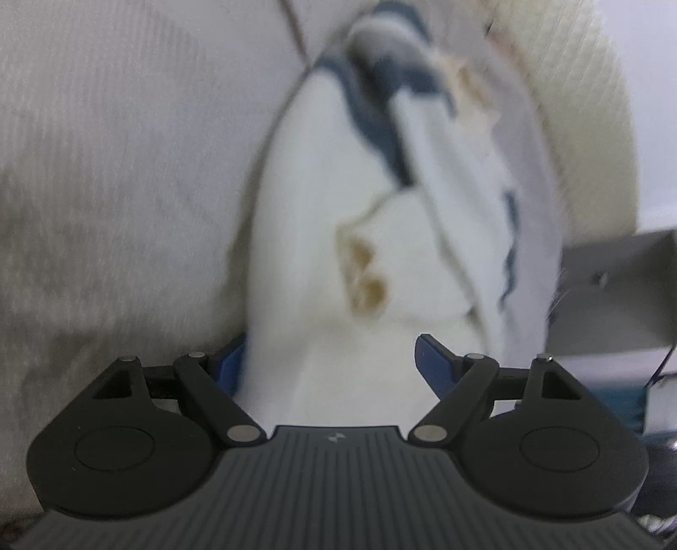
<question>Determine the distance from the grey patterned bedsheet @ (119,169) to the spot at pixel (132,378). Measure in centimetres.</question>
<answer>10.1 cm.</answer>
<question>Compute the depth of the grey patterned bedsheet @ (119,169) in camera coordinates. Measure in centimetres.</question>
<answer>11.8 cm.</answer>
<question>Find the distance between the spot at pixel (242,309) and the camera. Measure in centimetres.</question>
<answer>16.5 cm.</answer>
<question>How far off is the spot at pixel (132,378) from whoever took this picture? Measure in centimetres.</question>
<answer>7.3 cm.</answer>
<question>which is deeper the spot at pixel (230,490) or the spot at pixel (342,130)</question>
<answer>The spot at pixel (342,130).</answer>
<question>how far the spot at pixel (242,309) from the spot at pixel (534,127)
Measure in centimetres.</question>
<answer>79.4 cm.</answer>
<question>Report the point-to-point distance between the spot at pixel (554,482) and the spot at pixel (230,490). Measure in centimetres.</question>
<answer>5.9 cm.</answer>
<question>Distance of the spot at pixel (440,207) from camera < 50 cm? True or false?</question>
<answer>True.</answer>
